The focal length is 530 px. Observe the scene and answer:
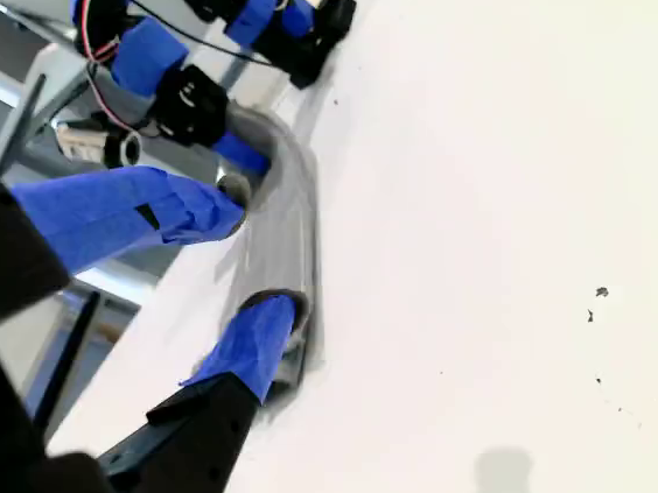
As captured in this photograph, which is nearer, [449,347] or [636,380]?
[636,380]

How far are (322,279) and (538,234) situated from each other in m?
0.17

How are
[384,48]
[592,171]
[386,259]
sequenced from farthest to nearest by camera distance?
[384,48] > [386,259] > [592,171]

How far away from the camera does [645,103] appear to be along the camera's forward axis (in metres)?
0.20

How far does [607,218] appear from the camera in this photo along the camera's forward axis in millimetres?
188

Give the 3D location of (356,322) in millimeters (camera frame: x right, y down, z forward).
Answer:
(15, 42, 292)

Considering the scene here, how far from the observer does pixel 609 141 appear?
206mm

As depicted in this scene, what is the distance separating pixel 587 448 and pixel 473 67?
260 mm

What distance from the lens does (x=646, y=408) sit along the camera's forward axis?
0.474ft

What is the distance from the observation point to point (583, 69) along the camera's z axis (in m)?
0.24

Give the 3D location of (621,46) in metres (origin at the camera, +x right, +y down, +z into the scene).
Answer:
(0.127, -0.087, 0.231)

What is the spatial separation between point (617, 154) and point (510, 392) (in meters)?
0.10

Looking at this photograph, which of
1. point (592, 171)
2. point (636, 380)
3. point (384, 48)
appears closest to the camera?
point (636, 380)

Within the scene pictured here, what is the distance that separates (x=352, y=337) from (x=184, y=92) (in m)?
0.35

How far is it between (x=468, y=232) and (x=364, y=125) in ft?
0.76

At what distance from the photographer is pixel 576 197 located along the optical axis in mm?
205

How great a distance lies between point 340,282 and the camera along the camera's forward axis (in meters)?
0.33

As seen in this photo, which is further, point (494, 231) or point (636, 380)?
point (494, 231)

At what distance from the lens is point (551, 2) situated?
1.000 ft

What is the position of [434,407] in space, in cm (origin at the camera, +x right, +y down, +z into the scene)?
(4.2, 6.4, 21.0)

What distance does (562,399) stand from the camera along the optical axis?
0.17 meters

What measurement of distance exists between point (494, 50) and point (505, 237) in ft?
0.53

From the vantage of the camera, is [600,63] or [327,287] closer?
[600,63]
